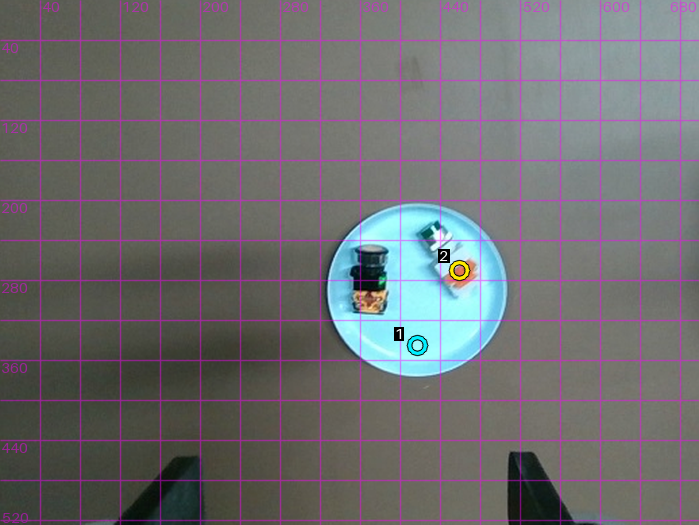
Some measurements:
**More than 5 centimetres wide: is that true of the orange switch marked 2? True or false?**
false

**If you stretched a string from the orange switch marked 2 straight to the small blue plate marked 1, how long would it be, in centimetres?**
10

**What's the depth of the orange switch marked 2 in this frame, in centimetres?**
52

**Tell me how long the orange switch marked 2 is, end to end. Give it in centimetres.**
8

